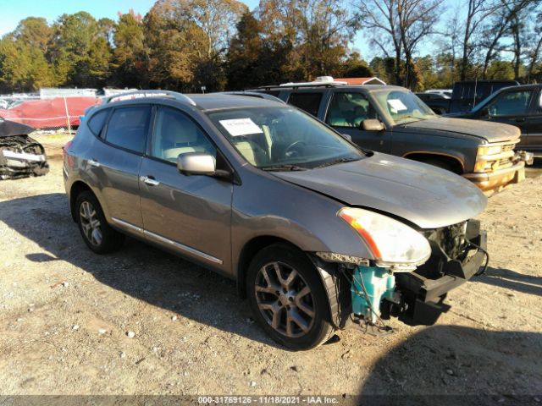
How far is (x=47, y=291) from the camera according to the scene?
13.3 feet

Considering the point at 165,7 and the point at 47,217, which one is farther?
the point at 165,7

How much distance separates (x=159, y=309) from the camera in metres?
3.69

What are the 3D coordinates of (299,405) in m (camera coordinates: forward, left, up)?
(2.54, -0.17, -1.22)

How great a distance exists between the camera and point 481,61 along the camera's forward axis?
123ft

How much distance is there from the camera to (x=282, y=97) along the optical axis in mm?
7230

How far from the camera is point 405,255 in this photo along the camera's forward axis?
2.54 m

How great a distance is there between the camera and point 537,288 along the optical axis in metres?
3.85

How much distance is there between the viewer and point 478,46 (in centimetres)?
3697

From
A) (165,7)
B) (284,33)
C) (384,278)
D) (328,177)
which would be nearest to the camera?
(384,278)

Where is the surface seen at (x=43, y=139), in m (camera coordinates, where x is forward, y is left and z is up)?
(16.73, 9.00, 2.50)

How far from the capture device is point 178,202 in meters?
3.53

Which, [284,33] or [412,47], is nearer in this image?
[412,47]

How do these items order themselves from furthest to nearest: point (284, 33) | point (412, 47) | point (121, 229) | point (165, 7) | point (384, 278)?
point (165, 7), point (284, 33), point (412, 47), point (121, 229), point (384, 278)

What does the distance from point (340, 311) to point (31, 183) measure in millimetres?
8367

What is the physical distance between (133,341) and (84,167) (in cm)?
233

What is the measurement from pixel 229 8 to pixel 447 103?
50332 mm

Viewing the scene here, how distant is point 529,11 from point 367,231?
4137 centimetres

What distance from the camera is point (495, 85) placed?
15.4 metres

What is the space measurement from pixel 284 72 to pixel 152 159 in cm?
4846

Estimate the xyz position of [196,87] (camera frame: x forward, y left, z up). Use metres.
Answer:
(58.59, 10.27, 16.02)

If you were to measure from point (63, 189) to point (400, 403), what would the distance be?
25.1 ft

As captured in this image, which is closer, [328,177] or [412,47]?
[328,177]
